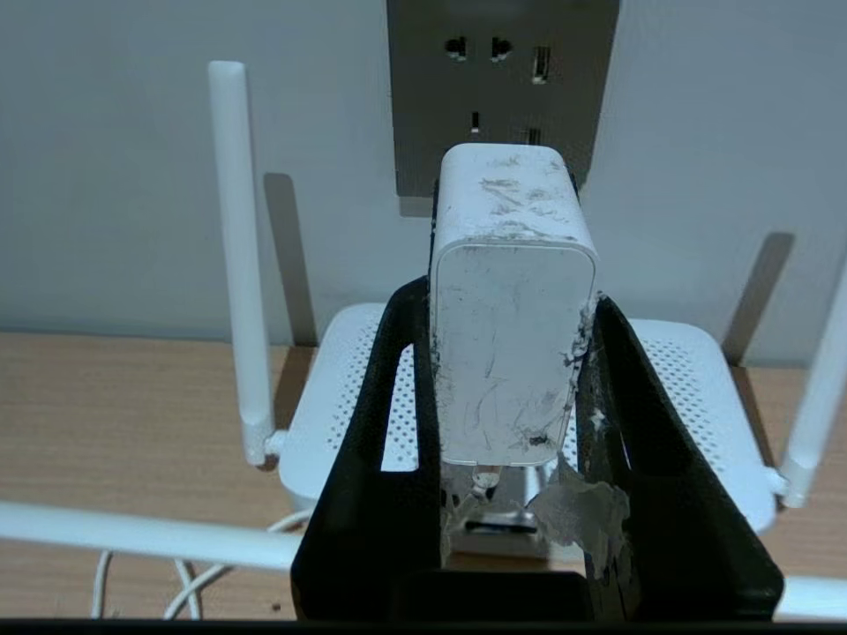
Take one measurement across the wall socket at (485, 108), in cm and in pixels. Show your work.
Real size ≈ 8.9 cm
Endpoints: (391, 108), (601, 108)
Size in the image = 601 - 391 = 210 px
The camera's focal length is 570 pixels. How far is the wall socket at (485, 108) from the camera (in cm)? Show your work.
Depth = focal length × real size / size in the image = 570 × 8.9 / 210 = 24.2 cm
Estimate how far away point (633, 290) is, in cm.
33.1
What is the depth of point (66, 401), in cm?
32.1
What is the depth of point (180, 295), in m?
0.338
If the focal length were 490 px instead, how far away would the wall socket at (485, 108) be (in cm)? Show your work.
Depth = focal length × real size / size in the image = 490 × 8.9 / 210 = 20.8 cm
